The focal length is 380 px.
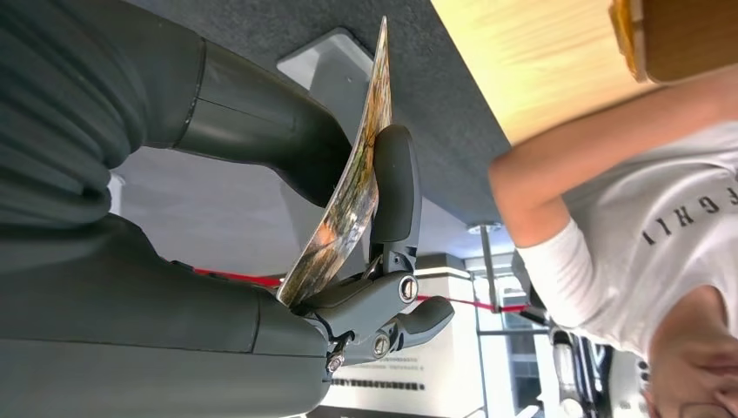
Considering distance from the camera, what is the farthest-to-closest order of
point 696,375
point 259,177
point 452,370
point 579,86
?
point 452,370 → point 259,177 → point 696,375 → point 579,86

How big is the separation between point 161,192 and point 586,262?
9.555ft

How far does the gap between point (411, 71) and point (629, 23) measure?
1.436 m

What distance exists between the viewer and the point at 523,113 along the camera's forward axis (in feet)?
1.463

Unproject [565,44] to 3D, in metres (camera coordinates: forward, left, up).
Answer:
(0.341, -0.181, 0.155)

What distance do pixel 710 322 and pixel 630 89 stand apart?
42.9cm

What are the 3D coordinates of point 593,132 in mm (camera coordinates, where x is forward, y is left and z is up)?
(453, -274, 98)

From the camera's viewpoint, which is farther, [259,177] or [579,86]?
[259,177]

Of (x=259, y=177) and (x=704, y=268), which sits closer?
(x=704, y=268)

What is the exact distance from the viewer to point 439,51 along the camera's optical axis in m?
1.421

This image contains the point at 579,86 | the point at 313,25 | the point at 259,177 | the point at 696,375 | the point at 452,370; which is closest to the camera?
the point at 579,86

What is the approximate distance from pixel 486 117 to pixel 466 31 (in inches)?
66.24

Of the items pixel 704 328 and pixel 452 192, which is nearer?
pixel 704 328

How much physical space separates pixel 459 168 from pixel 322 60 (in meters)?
1.424

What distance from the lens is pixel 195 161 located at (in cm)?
230.3

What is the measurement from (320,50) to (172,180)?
5.825 feet

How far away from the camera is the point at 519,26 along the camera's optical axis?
318 mm

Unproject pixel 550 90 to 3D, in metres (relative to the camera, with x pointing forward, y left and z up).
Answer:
(0.404, -0.197, 0.134)

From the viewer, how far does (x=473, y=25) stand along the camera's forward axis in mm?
316

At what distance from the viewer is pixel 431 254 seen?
18.393 feet

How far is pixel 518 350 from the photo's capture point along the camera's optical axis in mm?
5668

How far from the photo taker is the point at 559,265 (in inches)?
23.86

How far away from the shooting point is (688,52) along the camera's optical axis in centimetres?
17.2
